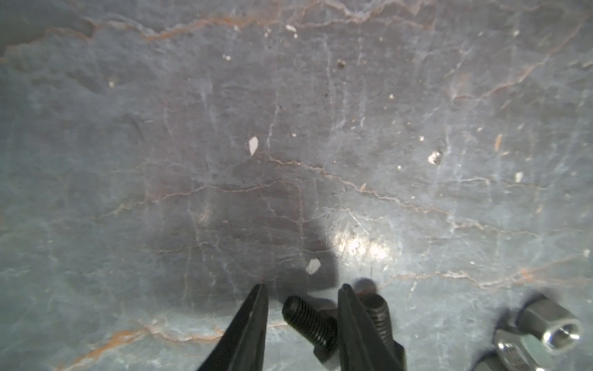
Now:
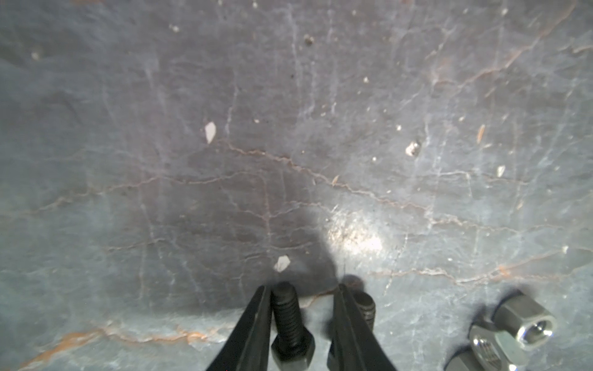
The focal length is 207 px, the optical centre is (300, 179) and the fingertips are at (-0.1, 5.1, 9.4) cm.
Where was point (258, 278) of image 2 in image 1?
[291, 280]
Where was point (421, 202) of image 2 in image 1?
[444, 207]
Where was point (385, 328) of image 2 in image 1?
[411, 331]
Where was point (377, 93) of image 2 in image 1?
[401, 108]
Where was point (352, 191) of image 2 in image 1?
[379, 197]
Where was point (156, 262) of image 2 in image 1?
[199, 264]
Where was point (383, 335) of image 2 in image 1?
[408, 339]
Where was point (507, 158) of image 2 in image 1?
[525, 165]
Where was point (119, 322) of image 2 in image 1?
[163, 322]
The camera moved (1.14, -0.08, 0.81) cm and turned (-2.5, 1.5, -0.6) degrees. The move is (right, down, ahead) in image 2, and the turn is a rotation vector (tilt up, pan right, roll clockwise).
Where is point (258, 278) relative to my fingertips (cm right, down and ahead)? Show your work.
In image 1: (291, 280)
Lens distortion: small
Corrected for the turn = (291, 280) rotated by (2.5, -1.5, 0.6) degrees = (285, 269)
Disparity in x = 285 − 258 = 27 px
Pixels from centre = 285 − 300 = -15 px
Depth = (focal length × move right − pixels from centre × move ahead) / disparity = (207 × 1.14 − (-15) × 0.81) / 27 = (235.98 − (-12.15)) / 27 = 248.13 / 27 = 9.2 cm
Right of the camera ≈ -1.9 cm
Down from the camera ≈ 4.1 cm
Offset = (right, down, depth) − fingertips = (-1.9, 4.1, 9.2) − (-0.1, 5.1, 9.4) = (-1.8, -1.0, -0.2) cm
Would closing now pinch that exact spot? yes
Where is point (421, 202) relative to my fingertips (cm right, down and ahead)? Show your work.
In image 1: (444, 207)
Lens distortion: small
Corrected for the turn = (444, 207) rotated by (2.5, -1.5, 0.6) degrees = (435, 199)
Disparity in x = 435 − 421 = 14 px
Pixels from centre = 435 − 300 = 135 px
Depth = (focal length × move right − pixels from centre × move ahead) / disparity = (207 × 1.14 − 135 × 0.81) / 14 = (235.98 − 109.35) / 14 = 126.63 / 14 = 9.0 cm
Right of the camera = (x − centre x) × depth / focal length = (421 − 300) × 9.0 / 207 = 5.3 cm
Down from the camera = (y − centre y) × depth / focal length = (202 − 179) × 9.0 / 207 = 1.0 cm
Offset = (right, down, depth) − fingertips = (5.3, 1.0, 9.0) − (-0.1, 5.1, 9.4) = (5.4, -4.1, -0.4) cm
Would closing now pinch that exact spot? no
